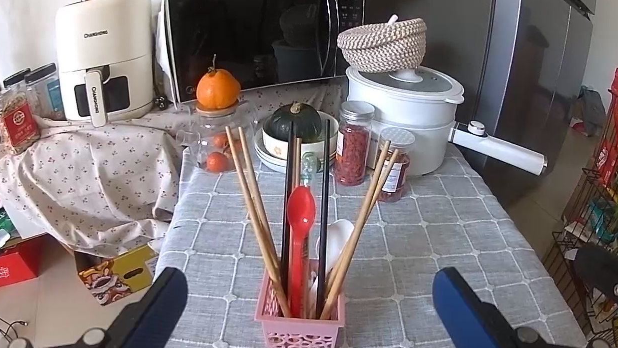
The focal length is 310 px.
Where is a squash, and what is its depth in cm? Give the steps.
Position in the image: (306, 120)
Edges: (266, 120), (322, 124)
Size in pixels = sqrt((322 - 266)^2 + (124 - 120)^2) = 56 px
True size: about 10.5 cm
Depth = focal length * true size / size in pixels = 310 * 10.5 / 56 = 58.1 cm
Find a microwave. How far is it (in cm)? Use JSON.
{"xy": [270, 27], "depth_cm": 58.1}
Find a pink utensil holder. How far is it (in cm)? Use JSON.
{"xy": [292, 339], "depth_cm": 26.7}
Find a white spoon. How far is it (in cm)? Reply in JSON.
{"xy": [340, 231], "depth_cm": 27.6}
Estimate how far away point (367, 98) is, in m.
0.516
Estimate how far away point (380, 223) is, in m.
0.482
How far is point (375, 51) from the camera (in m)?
0.496
